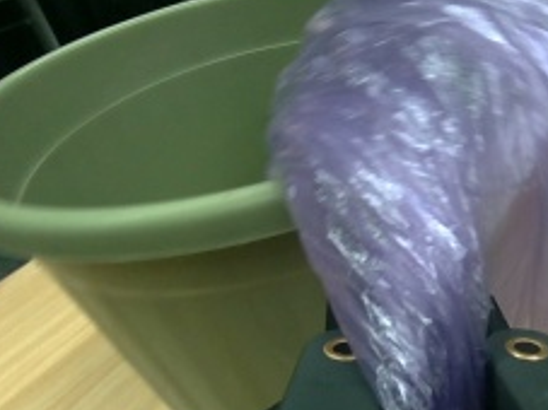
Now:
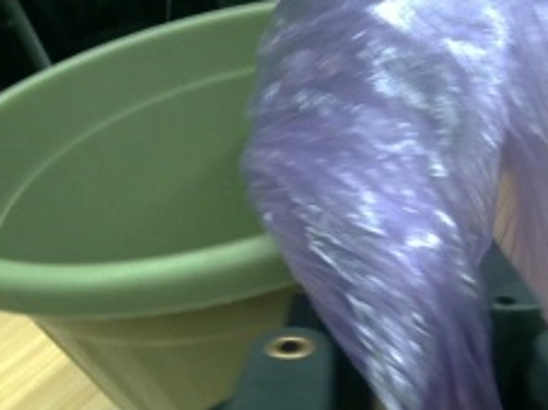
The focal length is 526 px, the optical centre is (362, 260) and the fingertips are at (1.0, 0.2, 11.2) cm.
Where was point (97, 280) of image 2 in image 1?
[119, 222]
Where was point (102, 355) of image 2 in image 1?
[122, 309]
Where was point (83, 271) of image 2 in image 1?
[105, 214]
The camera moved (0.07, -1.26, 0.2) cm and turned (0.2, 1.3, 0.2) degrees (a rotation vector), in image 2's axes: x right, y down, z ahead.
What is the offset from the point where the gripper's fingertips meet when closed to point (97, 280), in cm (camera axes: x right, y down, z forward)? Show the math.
Match in image 1: (119, 222)
Lens distortion: small
With the camera's turn undone = (119, 222) rotated by (-0.2, -1.3, -0.2) degrees = (104, 224)
Shift in y = 224 - 280 = -56 px
Pixels from centre = 224 - 260 = -36 px
Depth = (focal length · move down - pixels from centre · move ahead) / shift = (526 · (-1.26) - (-36) · 0.2) / (-56) = (-662.76 - (-7.2)) / (-56) = -655.56 / (-56) = 11.7 cm
Right of the camera = (x - centre x) · depth / focal length = (97 - 362) · 11.7 / 526 = -5.9 cm
Down from the camera = (y - centre y) · depth / focal length = (280 - 260) · 11.7 / 526 = 0.4 cm
From the fingertips = (right, down, depth) - fingertips = (-5.9, 0.4, 11.7) - (1.0, 0.2, 11.2) = (-6.9, 0.2, 0.5) cm
Would the fingertips close on that exact spot? no
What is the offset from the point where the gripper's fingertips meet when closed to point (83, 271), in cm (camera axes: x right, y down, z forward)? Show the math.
Match in image 1: (105, 214)
Lens distortion: small
With the camera's turn undone = (105, 214) rotated by (-0.2, -1.3, -0.2) degrees = (90, 216)
Shift in y = 216 - 271 = -55 px
Pixels from centre = 216 - 260 = -44 px
Depth = (focal length · move down - pixels from centre · move ahead) / shift = (526 · (-1.26) - (-44) · 0.2) / (-55) = (-662.76 - (-8.8)) / (-55) = -653.96 / (-55) = 11.9 cm
Right of the camera = (x - centre x) · depth / focal length = (83 - 362) · 11.9 / 526 = -6.3 cm
Down from the camera = (y - centre y) · depth / focal length = (271 - 260) · 11.9 / 526 = 0.2 cm
From the fingertips = (right, down, depth) - fingertips = (-6.3, 0.2, 11.9) - (1.0, 0.2, 11.2) = (-7.3, 0.0, 0.7) cm
Would the fingertips close on that exact spot? no
